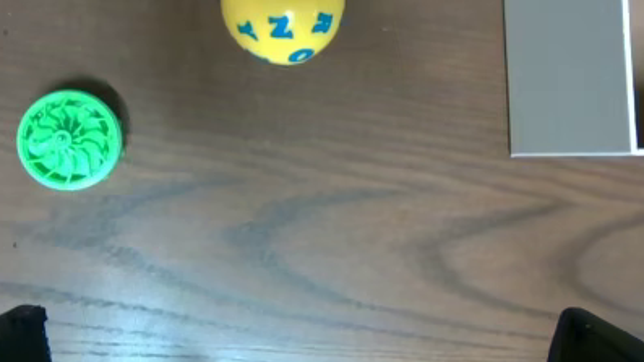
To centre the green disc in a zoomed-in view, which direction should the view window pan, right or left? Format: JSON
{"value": "left"}

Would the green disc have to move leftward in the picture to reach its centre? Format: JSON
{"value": "no"}

